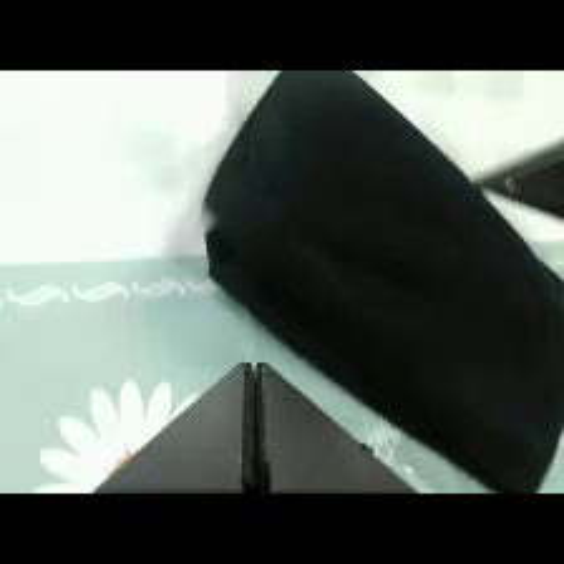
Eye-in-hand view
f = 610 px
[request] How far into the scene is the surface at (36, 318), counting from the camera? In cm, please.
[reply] Approximately 33.2 cm.
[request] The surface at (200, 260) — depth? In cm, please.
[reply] Approximately 37.5 cm.
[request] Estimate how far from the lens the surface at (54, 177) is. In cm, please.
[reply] Approximately 34.1 cm.
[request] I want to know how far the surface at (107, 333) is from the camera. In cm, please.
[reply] Approximately 34.7 cm.
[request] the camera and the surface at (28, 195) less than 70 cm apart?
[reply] Yes.
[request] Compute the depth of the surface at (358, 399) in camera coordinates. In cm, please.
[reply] Approximately 41.5 cm.
